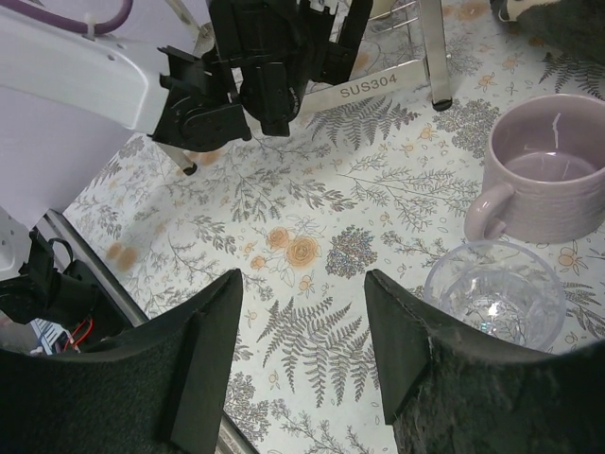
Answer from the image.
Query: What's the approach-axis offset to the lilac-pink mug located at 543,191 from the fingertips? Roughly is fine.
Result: About 11 centimeters.
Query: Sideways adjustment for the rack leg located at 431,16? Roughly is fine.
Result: Right: 12 centimeters.
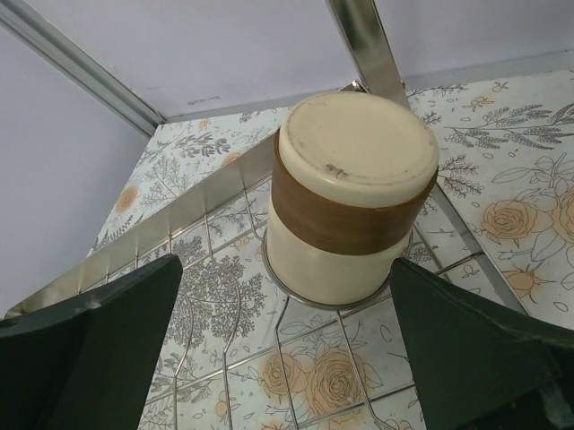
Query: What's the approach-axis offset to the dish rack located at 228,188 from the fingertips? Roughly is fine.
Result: About 11 centimeters.
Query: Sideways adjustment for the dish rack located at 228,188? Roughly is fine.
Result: Left: 4 centimeters.
